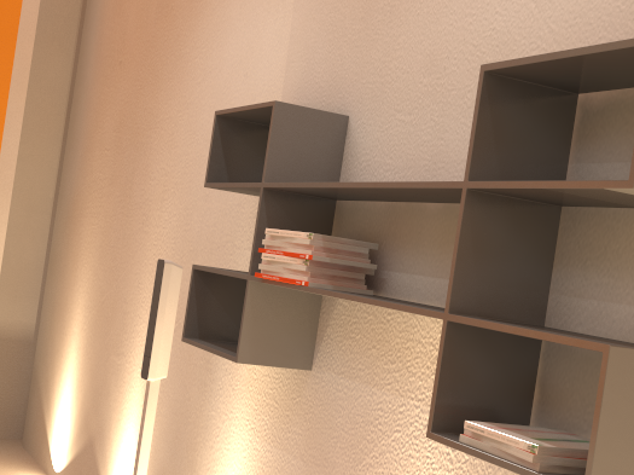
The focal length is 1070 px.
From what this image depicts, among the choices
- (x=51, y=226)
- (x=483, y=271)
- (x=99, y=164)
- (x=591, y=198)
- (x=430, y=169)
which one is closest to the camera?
(x=591, y=198)

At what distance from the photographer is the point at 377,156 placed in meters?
3.12

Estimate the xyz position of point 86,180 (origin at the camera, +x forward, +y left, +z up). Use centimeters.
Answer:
(598, 130, 32)

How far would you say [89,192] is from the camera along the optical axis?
19.3ft

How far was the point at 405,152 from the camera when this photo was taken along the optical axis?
9.80ft

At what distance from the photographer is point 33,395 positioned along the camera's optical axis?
6404 mm

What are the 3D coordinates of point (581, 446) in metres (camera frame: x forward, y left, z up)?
(2.04, -0.49, -0.39)

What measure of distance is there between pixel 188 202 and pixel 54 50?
2697mm

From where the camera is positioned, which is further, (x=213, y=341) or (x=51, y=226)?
(x=51, y=226)

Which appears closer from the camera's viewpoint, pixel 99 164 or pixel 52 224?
pixel 99 164

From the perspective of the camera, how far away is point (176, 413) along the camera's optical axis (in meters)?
4.24

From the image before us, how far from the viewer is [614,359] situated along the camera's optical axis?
184cm

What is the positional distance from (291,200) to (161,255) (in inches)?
62.1

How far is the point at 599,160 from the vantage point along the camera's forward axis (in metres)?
2.30

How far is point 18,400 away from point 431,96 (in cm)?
458

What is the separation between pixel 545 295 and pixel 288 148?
1100mm

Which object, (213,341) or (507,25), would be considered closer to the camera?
(507,25)

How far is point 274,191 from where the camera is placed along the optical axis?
10.5 ft

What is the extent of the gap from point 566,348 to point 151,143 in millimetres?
3086

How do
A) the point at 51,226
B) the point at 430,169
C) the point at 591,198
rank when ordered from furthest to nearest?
the point at 51,226 → the point at 430,169 → the point at 591,198

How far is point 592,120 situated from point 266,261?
1077 millimetres

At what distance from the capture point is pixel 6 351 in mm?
6618

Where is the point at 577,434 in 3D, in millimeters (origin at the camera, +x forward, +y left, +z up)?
(2235, -531, -403)
